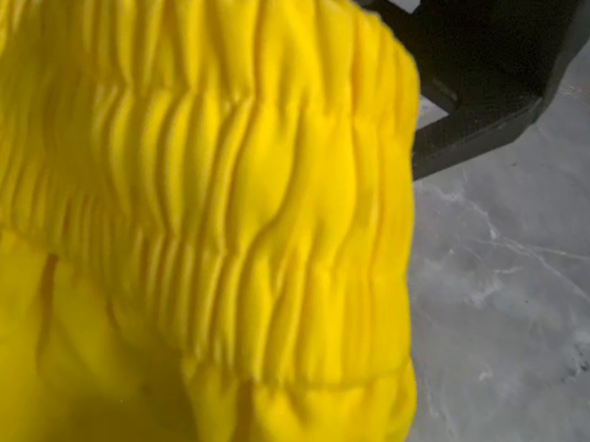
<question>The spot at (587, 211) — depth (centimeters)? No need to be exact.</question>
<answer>22 cm.</answer>
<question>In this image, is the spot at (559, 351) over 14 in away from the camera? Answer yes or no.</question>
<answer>No.</answer>
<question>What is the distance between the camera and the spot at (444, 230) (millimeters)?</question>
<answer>195 mm.</answer>
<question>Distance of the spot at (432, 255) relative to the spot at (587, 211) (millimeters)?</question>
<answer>87 mm.</answer>
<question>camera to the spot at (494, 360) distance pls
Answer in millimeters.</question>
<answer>176 mm.</answer>
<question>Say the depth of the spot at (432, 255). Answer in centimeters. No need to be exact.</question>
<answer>19 cm.</answer>
